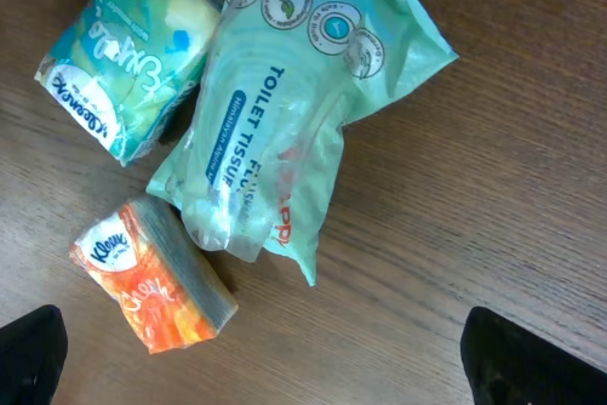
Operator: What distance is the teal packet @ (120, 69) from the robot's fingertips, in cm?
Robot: About 10 centimetres
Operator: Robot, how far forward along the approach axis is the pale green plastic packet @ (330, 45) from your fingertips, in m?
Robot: About 0.04 metres
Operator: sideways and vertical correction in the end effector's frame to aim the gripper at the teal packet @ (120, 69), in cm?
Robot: Left 5 centimetres; up 5 centimetres
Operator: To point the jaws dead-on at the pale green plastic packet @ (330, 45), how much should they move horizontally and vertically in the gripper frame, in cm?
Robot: Right 2 centimetres; up 6 centimetres
